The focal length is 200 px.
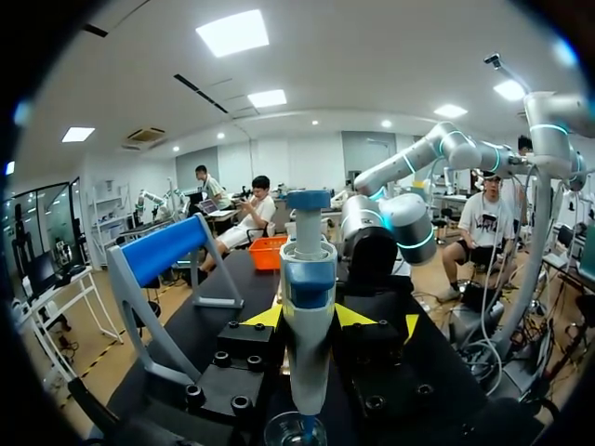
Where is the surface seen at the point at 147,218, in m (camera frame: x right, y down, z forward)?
(-4.119, -0.359, 3.861)

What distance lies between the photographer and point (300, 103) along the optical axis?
3.224 m

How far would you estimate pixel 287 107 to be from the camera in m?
3.343

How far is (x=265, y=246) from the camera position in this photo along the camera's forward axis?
85.4 centimetres

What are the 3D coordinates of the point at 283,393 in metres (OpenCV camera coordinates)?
(-0.040, 0.269, 0.247)

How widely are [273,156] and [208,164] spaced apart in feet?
6.946

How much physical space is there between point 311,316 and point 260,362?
3.1 cm

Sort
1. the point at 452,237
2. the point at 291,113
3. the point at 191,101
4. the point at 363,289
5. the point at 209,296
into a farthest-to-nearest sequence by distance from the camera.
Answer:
the point at 291,113 → the point at 452,237 → the point at 191,101 → the point at 209,296 → the point at 363,289

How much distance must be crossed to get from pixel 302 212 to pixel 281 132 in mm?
5524

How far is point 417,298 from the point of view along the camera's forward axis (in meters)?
1.601

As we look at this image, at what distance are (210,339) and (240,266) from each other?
439mm

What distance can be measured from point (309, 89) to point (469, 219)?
295.7 cm

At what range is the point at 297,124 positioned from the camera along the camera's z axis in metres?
4.258

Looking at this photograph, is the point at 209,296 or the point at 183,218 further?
the point at 183,218

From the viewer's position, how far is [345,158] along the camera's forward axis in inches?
209.62

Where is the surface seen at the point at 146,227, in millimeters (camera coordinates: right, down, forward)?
(-2565, -88, 2386)

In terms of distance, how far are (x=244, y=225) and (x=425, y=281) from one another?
2316mm

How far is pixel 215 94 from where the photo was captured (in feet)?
7.283

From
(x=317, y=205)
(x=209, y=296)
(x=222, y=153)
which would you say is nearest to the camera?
(x=317, y=205)

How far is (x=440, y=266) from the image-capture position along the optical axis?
7.119 ft

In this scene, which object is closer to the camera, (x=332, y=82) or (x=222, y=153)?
(x=332, y=82)

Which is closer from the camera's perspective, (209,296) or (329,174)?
(209,296)

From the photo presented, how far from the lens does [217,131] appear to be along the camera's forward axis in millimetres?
3782
